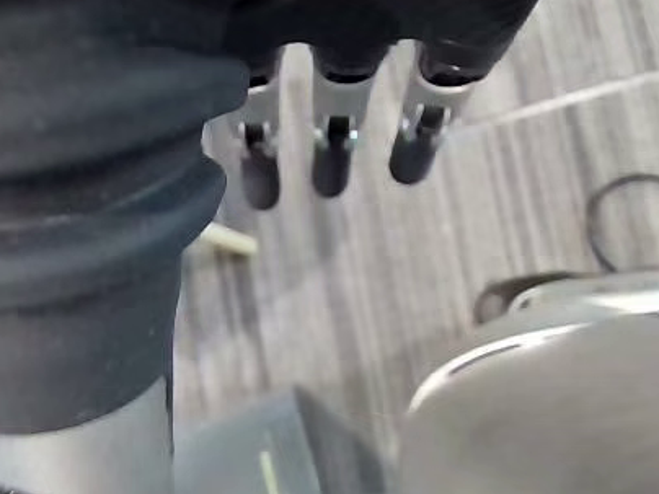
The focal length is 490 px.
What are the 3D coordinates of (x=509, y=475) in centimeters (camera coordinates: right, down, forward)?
(5.7, 7.3, 15.8)

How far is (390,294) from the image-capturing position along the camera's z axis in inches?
23.95

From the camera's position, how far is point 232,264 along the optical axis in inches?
26.47

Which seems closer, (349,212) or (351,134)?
(351,134)

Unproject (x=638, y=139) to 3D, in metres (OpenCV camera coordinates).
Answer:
(0.331, -0.116, 0.540)

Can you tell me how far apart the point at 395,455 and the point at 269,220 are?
1.094 ft

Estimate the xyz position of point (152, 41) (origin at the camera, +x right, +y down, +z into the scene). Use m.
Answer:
(-0.017, -0.020, 0.048)

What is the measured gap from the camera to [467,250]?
58.5 centimetres

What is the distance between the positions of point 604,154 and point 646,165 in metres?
0.043

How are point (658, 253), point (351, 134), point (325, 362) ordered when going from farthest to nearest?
point (325, 362)
point (658, 253)
point (351, 134)

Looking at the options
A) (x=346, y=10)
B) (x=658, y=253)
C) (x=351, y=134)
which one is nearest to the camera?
(x=346, y=10)

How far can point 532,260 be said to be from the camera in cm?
56.4

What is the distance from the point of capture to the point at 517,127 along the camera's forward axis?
0.576 meters

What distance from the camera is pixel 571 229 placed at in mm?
554

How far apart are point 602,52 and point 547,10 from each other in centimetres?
7.9

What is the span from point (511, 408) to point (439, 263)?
41.3 cm

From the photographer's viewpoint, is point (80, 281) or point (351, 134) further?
point (351, 134)

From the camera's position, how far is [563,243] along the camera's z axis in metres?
0.556

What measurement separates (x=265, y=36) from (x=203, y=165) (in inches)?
1.21

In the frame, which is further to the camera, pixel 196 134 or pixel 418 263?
pixel 418 263

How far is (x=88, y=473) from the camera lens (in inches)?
2.70

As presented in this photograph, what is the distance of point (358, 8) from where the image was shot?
8.4 centimetres
